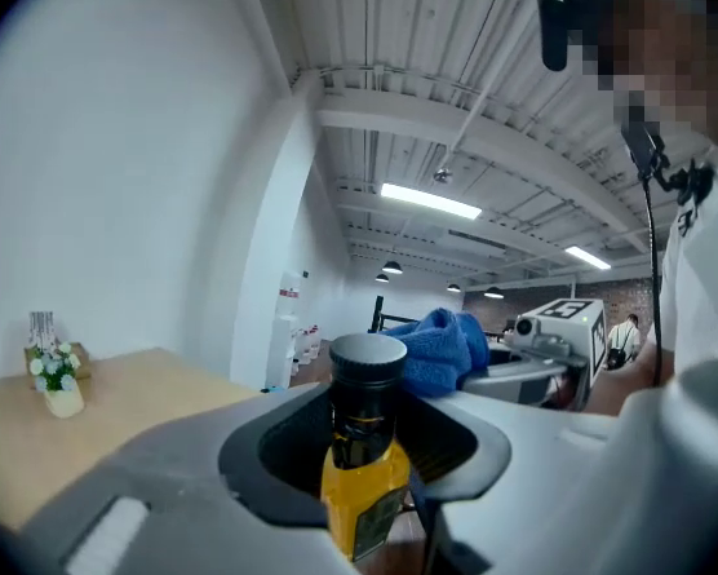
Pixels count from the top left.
Input: depth check: point 335,158 vs point 335,105, which is farther
Output: Point 335,158.
Input: Range to point 447,166, in feet?
Output: 6.8 feet.
Input: Please identify which of point 514,392 and point 182,219 is nearest the camera.
Output: Point 514,392.
Input: how far behind point 191,322, depth-wise, is point 400,287, in feet?
Output: 12.0 feet.
